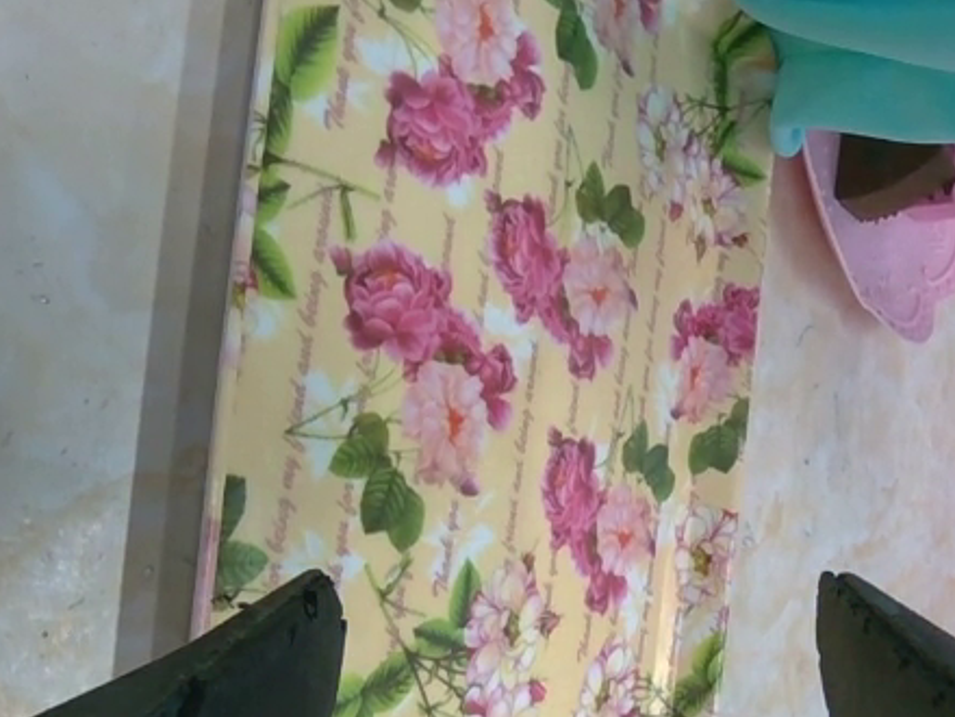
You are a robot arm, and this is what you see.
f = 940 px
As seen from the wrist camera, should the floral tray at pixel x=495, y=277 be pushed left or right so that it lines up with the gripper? Right
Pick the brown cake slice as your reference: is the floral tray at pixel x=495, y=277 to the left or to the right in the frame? Left
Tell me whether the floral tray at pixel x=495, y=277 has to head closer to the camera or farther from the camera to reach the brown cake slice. Farther
